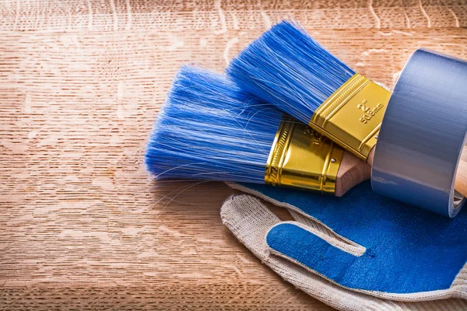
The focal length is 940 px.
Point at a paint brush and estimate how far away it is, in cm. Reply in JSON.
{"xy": [241, 141], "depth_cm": 63.4}
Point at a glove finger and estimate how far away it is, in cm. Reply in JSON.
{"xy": [314, 252], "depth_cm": 60.7}
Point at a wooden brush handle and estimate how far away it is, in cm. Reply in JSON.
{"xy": [351, 173], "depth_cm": 62.3}
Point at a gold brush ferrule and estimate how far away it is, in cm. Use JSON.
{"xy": [352, 115], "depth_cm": 62.1}
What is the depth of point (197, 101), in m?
0.651
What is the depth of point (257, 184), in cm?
64.5
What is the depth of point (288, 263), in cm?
61.7
